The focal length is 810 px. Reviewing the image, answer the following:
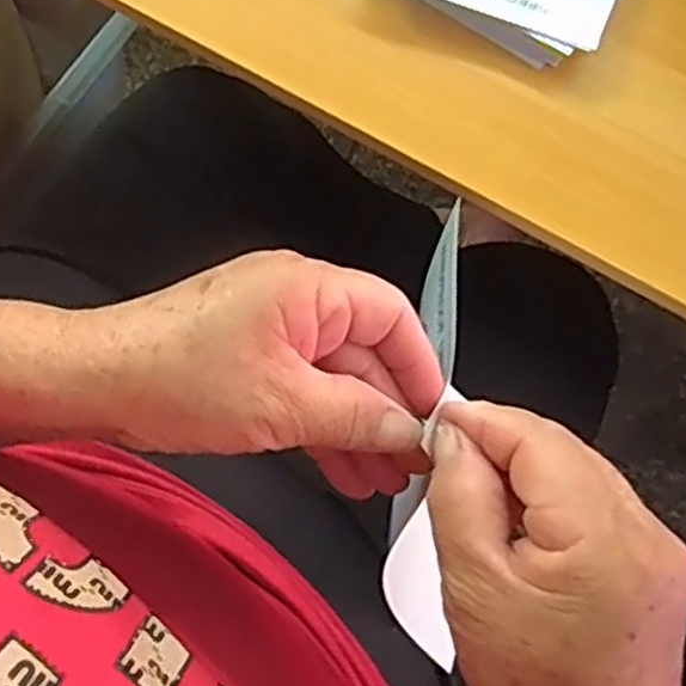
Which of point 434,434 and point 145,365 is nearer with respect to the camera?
point 145,365

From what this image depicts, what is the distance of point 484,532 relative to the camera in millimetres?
238

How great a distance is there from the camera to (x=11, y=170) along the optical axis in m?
0.672

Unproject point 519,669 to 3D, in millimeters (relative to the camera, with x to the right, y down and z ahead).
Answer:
(44, 83, 225)

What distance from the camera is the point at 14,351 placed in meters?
0.231

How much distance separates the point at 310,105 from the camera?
43.4 cm

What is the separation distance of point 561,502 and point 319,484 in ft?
1.031

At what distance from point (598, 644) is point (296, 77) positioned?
0.315 meters

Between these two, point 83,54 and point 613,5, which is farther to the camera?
point 83,54

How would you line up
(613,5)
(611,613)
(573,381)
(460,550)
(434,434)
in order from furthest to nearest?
(573,381)
(613,5)
(434,434)
(460,550)
(611,613)

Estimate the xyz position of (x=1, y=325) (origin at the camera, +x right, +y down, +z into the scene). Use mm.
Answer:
(-103, -5, 235)

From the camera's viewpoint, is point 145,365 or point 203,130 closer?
point 145,365

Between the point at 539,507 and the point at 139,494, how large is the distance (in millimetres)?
155

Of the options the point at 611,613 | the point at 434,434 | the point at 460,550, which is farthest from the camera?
the point at 434,434

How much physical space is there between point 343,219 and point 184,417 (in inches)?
12.93

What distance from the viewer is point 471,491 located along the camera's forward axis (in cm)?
24.3

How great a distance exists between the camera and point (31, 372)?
0.229 metres

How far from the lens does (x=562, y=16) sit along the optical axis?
414mm

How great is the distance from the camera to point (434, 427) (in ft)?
0.872

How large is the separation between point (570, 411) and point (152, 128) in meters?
0.325

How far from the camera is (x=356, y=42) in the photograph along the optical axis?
0.425 metres

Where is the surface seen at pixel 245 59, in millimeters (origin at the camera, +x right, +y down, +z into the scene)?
(-53, -155, 426)
